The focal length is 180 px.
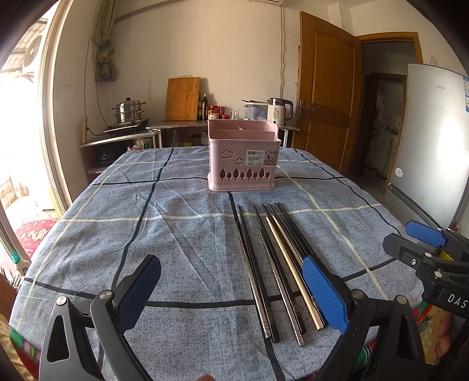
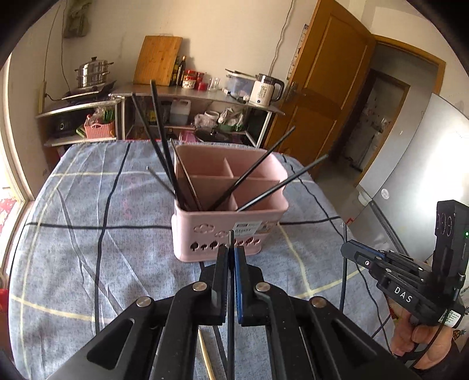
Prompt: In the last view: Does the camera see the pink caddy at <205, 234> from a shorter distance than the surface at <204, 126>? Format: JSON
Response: {"estimate": true}

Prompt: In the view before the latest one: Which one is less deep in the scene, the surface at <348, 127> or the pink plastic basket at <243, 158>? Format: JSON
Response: {"estimate": "pink plastic basket at <243, 158>"}

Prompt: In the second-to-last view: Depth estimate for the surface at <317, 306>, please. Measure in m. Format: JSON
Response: {"estimate_m": 0.16}

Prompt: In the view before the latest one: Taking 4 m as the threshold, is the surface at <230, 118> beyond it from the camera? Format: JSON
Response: {"estimate": false}

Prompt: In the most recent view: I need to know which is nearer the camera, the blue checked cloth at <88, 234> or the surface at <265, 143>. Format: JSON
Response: {"estimate": "blue checked cloth at <88, 234>"}

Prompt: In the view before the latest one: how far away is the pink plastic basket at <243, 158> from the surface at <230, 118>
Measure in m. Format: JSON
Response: {"estimate_m": 1.40}

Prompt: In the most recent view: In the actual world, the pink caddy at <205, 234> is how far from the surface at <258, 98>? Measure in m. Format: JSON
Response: {"estimate_m": 1.15}

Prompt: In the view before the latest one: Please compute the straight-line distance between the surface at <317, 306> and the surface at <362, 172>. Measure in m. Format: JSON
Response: {"estimate_m": 3.56}

